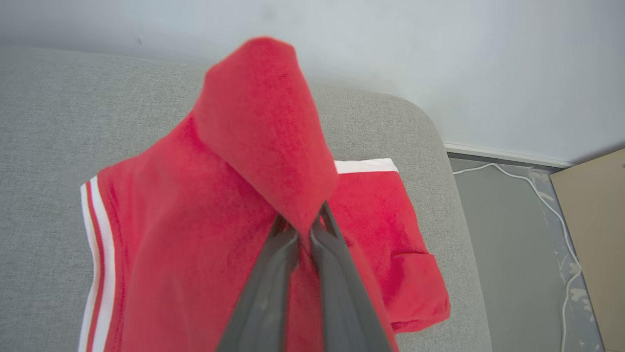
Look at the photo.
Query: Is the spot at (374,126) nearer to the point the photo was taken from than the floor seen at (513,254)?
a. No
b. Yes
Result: b
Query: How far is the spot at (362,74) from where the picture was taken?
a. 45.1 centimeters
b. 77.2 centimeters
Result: a
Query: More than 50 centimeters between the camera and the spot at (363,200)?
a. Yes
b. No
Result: b
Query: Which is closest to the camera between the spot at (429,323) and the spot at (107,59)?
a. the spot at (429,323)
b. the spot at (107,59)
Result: a
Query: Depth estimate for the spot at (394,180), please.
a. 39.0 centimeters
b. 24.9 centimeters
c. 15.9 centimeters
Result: b
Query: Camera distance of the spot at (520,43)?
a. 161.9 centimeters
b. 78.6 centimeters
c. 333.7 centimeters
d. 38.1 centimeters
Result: d
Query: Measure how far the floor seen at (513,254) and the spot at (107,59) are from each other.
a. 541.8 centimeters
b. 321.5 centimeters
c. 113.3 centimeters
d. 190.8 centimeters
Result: c
